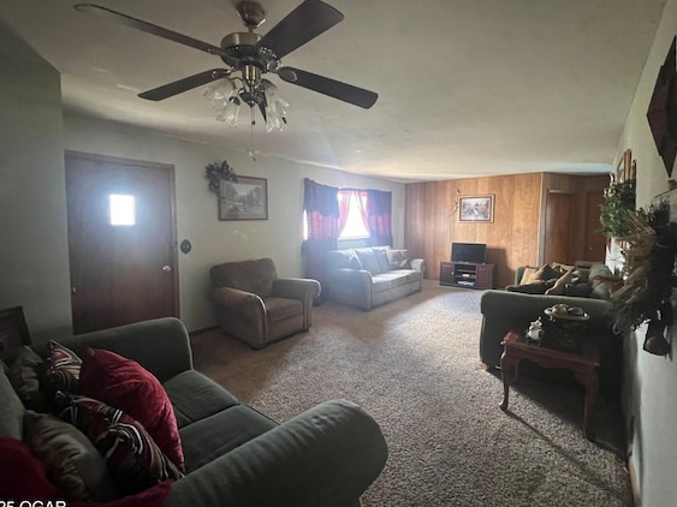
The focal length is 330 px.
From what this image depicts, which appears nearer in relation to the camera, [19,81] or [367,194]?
[19,81]

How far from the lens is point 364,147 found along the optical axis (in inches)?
155

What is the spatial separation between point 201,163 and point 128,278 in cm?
150

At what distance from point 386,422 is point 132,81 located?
2.81 meters

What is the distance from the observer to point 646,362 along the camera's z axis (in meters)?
1.54

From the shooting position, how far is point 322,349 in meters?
3.50

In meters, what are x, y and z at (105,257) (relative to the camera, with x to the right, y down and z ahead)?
(-2.20, 0.03, 3.18)

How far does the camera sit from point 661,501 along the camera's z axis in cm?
113

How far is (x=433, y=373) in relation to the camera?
2.91 meters

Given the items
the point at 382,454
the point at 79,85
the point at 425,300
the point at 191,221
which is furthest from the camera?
the point at 425,300

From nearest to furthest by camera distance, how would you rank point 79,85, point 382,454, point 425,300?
point 382,454 → point 79,85 → point 425,300

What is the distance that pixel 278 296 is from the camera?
421 centimetres

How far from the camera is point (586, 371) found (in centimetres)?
201

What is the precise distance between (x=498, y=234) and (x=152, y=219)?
5.95 meters

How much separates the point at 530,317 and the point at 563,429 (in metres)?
0.86

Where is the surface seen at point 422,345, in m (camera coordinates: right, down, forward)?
(0.93, 1.00, 3.56)

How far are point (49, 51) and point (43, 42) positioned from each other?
0.30ft

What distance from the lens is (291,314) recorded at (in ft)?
12.6

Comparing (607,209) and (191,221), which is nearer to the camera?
(607,209)

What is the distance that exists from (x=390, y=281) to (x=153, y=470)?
15.2 feet

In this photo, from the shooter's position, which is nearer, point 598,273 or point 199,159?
point 598,273

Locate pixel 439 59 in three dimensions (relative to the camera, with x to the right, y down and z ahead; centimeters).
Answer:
(56, -108, 177)

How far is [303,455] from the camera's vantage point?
3.21 feet
